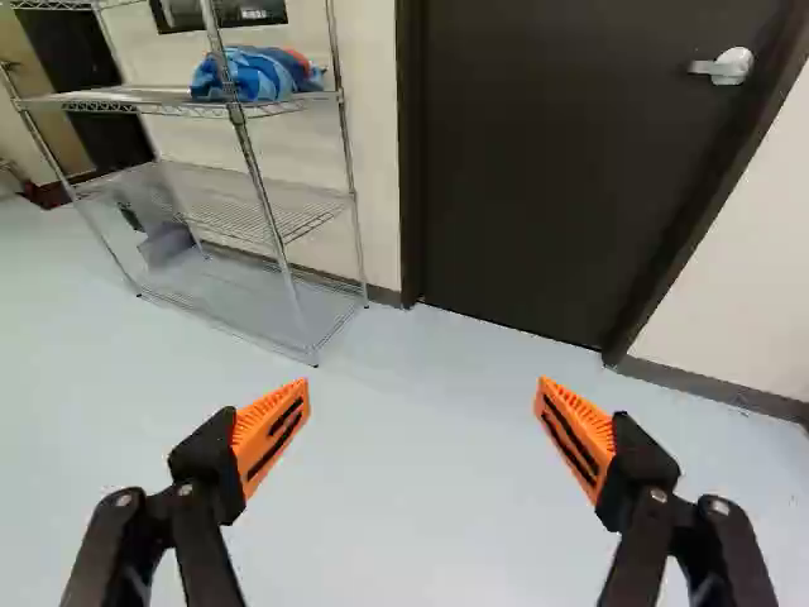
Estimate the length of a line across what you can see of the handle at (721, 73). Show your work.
Real span ≈ 6.5 cm
Endpoints: (721, 53), (721, 85)
Span in the image = 85 − 53 = 32 px
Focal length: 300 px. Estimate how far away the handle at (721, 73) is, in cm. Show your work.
Depth = focal length × real span / span in the image = 300 × 6.5 / 32 = 60.9 cm
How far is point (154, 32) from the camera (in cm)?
102.9
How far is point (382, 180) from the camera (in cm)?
110.1
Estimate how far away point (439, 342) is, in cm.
130.1
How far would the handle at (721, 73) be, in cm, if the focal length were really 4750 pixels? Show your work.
Depth = focal length × real span / span in the image = 4750 × 6.5 / 32 = 964.8 cm
